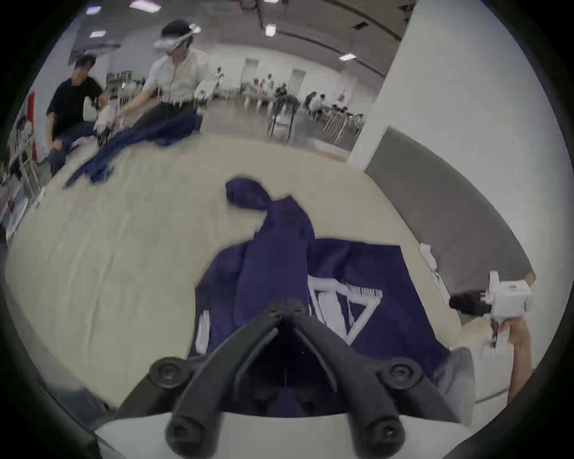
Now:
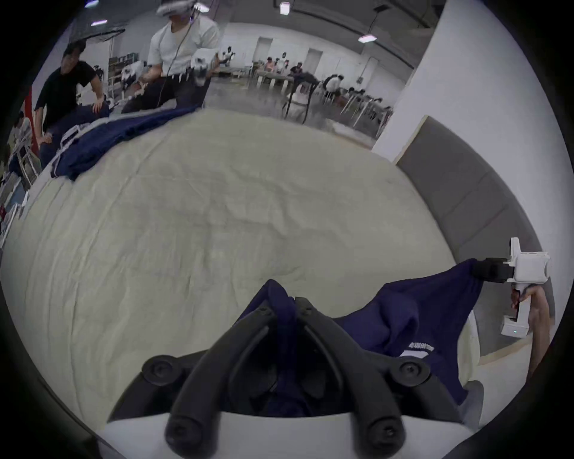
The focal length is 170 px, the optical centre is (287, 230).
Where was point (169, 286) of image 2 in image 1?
[194, 245]
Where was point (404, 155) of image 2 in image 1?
[370, 163]
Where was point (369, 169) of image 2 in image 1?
[338, 178]
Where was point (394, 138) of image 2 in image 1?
[365, 151]
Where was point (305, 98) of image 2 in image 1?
[288, 118]
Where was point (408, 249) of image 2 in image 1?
[367, 232]
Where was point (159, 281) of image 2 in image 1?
[187, 243]
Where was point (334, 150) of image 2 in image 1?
[308, 164]
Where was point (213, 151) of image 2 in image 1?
[216, 168]
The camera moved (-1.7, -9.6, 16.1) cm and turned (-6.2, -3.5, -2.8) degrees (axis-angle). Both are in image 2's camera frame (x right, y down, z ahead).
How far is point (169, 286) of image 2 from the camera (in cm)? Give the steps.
Same point in image 1: (194, 245)
Lens distortion: too large to triangulate
Depth by eye: about 20.4 cm
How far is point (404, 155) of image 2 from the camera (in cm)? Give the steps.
Same point in image 1: (370, 163)
Lens distortion: too large to triangulate
Depth by eye: about 79.0 cm
